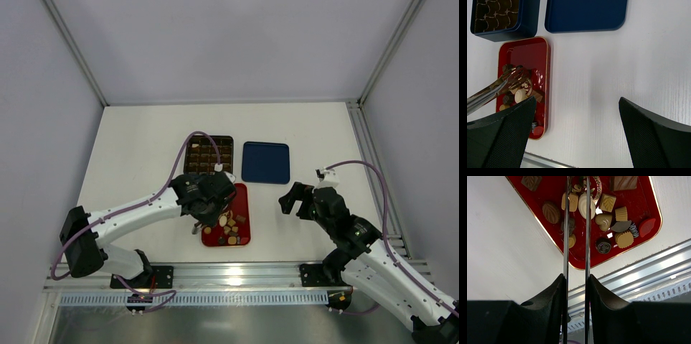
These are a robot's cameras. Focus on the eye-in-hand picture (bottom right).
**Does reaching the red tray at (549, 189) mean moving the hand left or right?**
left

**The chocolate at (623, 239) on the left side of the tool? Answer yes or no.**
no

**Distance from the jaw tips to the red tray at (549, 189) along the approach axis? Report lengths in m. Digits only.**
0.134

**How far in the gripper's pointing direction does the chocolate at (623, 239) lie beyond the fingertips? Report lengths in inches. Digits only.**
3.6

